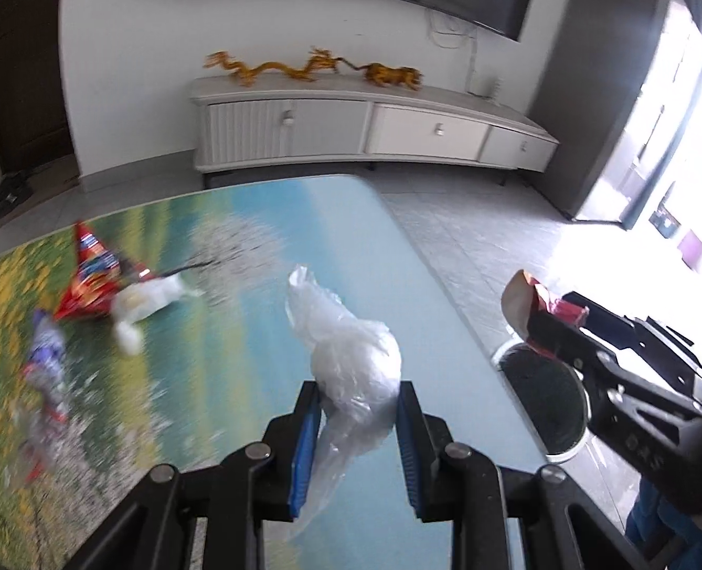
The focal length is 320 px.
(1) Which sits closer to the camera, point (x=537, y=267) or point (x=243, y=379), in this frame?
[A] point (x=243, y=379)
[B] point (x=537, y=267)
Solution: [A]
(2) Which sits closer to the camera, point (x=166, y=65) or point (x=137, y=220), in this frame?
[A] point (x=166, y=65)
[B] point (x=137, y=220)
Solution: [B]
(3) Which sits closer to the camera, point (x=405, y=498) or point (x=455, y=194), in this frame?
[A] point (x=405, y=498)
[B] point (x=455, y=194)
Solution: [A]
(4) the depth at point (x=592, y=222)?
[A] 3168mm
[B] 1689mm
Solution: [B]
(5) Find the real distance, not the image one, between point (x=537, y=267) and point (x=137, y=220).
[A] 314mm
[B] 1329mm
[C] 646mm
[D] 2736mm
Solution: [B]
